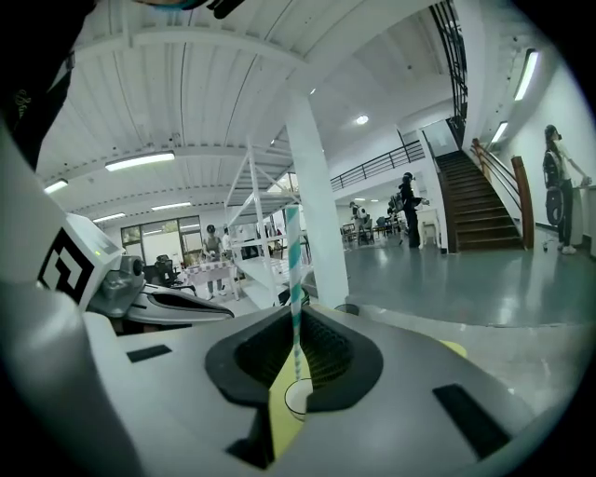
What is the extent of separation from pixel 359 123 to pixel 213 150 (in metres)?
5.948

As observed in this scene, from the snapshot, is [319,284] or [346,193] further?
[346,193]

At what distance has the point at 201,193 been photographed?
375.8 cm

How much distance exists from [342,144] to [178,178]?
722.3 centimetres

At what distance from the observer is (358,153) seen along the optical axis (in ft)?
20.364

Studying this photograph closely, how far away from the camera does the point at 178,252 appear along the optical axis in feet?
14.805

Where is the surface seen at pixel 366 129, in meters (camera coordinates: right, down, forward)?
(3.244, -4.946, 5.192)

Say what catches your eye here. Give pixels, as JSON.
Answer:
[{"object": "teal-and-white striped straw", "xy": [292, 270]}]

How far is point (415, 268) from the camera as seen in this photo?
159.8 centimetres

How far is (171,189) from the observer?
10.456 feet

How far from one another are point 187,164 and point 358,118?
6235 mm

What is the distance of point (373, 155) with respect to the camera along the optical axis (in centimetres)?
565.0

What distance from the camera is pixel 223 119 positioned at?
1.640m

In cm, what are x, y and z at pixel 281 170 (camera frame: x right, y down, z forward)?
(-19.5, -89.0, 176.7)

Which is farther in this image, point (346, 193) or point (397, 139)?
point (346, 193)

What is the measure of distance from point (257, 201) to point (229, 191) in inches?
146.07

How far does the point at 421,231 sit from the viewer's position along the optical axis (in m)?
2.381
